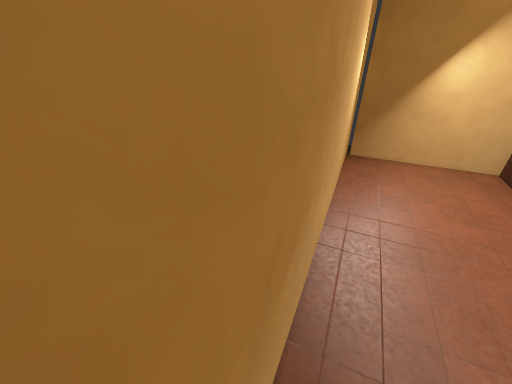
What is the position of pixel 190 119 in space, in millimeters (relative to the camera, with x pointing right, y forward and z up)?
(-78, 276, 86)

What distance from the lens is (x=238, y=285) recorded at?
54.8 centimetres

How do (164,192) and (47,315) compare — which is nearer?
(47,315)

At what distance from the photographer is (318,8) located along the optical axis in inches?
27.07

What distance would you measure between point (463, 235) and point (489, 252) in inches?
11.82

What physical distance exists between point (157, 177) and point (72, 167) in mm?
83

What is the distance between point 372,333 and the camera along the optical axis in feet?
6.040

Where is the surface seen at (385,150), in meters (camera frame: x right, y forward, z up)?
(2.793, 5.012, 0.895)

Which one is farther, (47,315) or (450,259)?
(450,259)

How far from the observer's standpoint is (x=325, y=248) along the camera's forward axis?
8.766ft

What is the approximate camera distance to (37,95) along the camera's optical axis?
0.472 feet

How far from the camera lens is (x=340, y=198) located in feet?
11.953

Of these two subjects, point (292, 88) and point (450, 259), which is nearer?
point (292, 88)

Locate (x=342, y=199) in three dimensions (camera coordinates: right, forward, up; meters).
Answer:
(1.346, 3.617, -0.117)

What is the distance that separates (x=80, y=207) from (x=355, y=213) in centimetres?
348.1

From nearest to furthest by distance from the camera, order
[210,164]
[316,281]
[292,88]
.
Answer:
[210,164]
[292,88]
[316,281]

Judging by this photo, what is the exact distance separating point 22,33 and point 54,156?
71 mm

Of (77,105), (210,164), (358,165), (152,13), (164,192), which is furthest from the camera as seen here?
(358,165)

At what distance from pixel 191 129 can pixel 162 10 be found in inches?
4.48

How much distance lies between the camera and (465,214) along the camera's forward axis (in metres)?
3.278

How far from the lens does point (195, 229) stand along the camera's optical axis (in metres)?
0.334

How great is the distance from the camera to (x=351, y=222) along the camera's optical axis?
3104mm

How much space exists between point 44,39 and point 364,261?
282.1cm
